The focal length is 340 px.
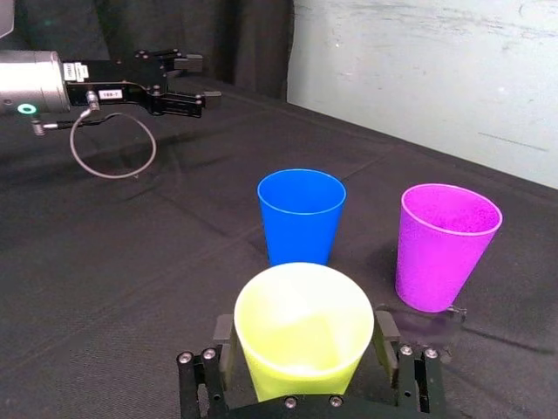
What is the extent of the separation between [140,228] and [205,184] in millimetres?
100

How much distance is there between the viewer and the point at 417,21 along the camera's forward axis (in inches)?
27.63

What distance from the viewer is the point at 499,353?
23.3 centimetres

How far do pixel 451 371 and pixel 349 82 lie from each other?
2.605 ft

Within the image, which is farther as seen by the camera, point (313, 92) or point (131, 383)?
point (313, 92)

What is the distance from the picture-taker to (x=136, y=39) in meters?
0.757

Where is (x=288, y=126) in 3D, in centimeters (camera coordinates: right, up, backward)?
(1.0, 15.0, -57.9)

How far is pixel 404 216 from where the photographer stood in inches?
9.22

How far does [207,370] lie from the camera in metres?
0.145

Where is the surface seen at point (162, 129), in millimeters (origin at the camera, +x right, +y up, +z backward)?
(-196, 139, -558)

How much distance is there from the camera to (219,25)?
0.811 m

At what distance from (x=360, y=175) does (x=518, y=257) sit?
195 millimetres

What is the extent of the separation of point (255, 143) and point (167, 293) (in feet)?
0.994

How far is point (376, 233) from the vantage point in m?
0.341

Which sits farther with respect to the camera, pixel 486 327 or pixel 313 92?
pixel 313 92

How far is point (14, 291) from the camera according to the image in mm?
273

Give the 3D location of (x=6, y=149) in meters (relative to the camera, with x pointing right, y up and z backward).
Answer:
(-0.394, 0.093, -0.486)

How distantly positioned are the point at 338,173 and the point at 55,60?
0.325 metres

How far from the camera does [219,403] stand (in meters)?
0.133

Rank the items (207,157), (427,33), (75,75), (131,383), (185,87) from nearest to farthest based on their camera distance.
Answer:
1. (131,383)
2. (75,75)
3. (207,157)
4. (427,33)
5. (185,87)

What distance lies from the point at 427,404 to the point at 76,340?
22.5cm

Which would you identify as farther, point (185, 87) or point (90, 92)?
point (185, 87)

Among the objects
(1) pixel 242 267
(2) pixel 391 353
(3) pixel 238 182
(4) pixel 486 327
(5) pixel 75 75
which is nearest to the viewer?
(2) pixel 391 353
